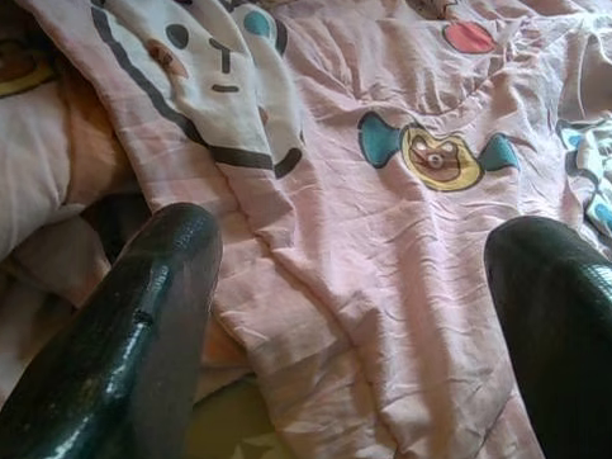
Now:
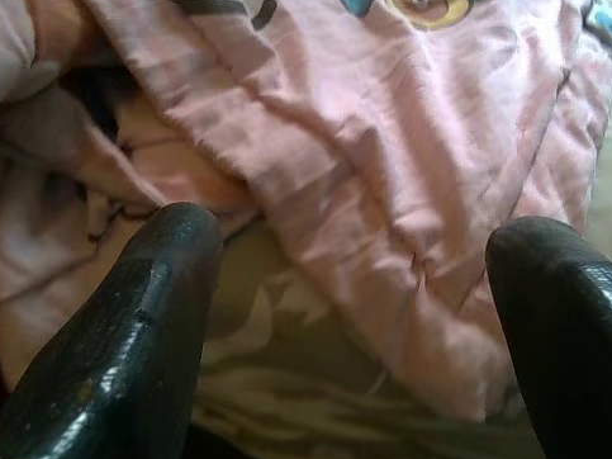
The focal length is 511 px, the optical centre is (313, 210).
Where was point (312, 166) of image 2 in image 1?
[312, 340]
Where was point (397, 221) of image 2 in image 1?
[385, 408]
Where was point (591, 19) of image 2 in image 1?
[591, 211]
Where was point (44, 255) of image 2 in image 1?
hidden
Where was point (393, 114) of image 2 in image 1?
[396, 282]
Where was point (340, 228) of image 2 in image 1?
[328, 406]
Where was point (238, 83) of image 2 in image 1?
[253, 233]
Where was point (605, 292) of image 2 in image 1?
on the gripper
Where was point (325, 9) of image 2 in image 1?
[345, 156]
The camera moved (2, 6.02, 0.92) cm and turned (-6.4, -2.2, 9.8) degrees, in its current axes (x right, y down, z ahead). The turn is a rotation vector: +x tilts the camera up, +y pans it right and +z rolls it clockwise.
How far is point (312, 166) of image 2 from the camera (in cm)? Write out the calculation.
Same point in image 1: (312, 340)
Lens distortion: small
With the camera's turn undone = (312, 340) rotated by (6.4, 2.2, -9.8) degrees = (348, 278)
Parallax in y = 278 − 166 = 112 px
Pixels from centre = 278 − 210 = 68 px
Depth = (focal length × move down − pixels from centre × move ahead) / parallax = (511 × 6.02 − 68 × 0.92) / 112 = (3076.22 − 62.56) / 112 = 3013.66 / 112 = 26.9 cm
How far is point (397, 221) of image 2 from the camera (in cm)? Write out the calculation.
Same point in image 1: (385, 408)
Lens distortion: small
With the camera's turn undone = (385, 408) rotated by (6.4, 2.2, -9.8) degrees = (429, 330)
Parallax in y = 330 − 221 = 109 px
Pixels from centre = 330 − 210 = 120 px
Depth = (focal length × move down − pixels from centre × move ahead) / parallax = (511 × 6.02 − 120 × 0.92) / 109 = (3076.22 − 110.4) / 109 = 2965.82 / 109 = 27.2 cm
